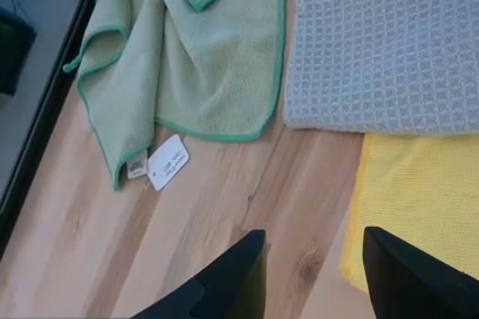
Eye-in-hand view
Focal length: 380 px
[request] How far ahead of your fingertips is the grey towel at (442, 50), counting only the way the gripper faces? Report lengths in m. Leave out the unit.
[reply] 0.142
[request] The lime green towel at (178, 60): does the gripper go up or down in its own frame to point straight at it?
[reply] up
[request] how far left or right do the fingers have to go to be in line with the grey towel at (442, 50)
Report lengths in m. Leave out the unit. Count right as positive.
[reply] +0.088
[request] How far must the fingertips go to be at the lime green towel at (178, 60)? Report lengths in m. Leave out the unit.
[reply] 0.303
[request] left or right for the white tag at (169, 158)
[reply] left
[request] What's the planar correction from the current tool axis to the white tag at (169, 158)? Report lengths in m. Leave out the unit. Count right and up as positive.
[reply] (-0.114, -0.048)
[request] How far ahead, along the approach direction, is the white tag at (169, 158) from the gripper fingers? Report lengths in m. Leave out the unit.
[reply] 0.248
